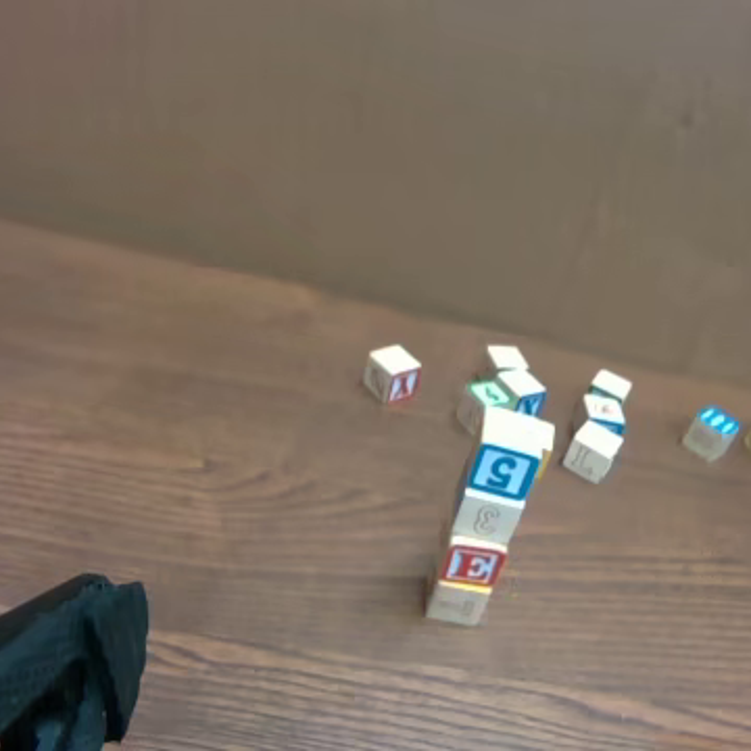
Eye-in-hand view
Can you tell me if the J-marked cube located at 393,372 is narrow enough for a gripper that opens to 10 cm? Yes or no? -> Yes.
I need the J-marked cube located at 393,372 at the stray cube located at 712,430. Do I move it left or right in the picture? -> Right.
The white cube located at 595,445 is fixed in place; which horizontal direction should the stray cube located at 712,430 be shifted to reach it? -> Left.
